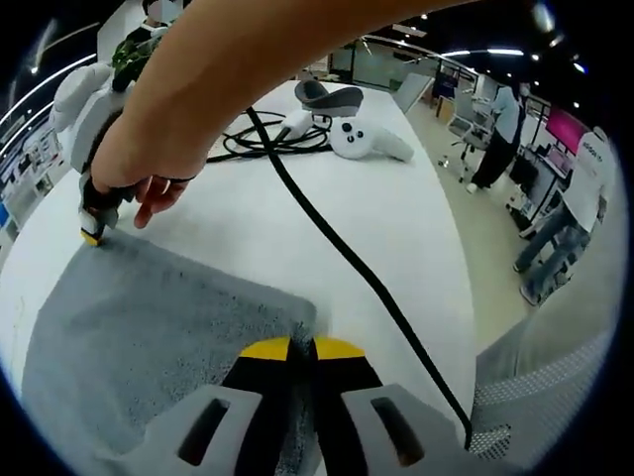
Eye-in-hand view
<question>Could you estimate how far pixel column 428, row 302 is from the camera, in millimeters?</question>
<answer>144 mm.</answer>
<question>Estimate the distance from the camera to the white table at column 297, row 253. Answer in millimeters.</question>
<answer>172 mm.</answer>
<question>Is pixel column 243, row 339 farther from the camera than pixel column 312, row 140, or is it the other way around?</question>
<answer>Pixel column 312, row 140.</answer>
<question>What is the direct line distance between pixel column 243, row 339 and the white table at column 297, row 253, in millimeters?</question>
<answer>82 mm.</answer>
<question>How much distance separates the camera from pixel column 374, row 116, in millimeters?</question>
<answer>487 mm.</answer>
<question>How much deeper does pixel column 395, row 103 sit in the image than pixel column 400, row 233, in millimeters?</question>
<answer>538 mm.</answer>
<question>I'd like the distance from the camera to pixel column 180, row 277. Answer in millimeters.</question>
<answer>142 mm.</answer>
